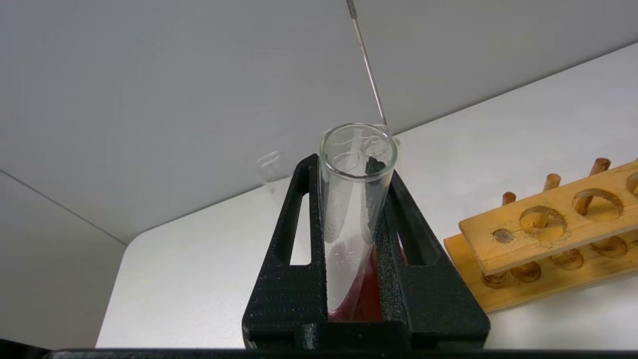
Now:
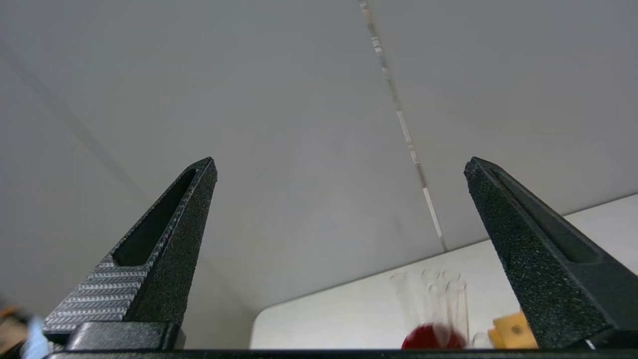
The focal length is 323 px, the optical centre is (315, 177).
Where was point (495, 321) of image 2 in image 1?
[463, 226]
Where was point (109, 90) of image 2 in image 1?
out of view
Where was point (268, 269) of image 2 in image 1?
[121, 179]
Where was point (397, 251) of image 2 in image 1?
[314, 140]
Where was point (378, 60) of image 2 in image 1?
out of view
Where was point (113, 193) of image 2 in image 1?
out of view
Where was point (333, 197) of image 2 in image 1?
[192, 42]
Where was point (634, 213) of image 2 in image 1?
out of view
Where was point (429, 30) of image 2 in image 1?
out of view
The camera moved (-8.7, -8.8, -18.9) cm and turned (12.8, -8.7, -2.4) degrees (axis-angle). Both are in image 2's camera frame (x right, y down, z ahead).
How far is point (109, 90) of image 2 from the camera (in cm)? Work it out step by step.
In image 1: out of view, so can't triangulate
Estimated depth ≈ 41.4 cm
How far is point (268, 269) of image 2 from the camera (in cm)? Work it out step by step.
In image 1: (121, 179)
Lens distortion: small
Corrected for the turn = (121, 179) rotated by (-12.8, 8.7, 2.4) degrees = (178, 243)
Shift in x = 178 - 268 = -90 px
Pixels from centre = 178 - 315 = -137 px
Depth = (focal length * move right - pixels from centre * move ahead) / shift = (323 * (-8.7) - (-137) * (-18.9)) / (-90) = (-2810.1 - 2589.3) / (-90) = -5399.4 / (-90) = 60.0 cm
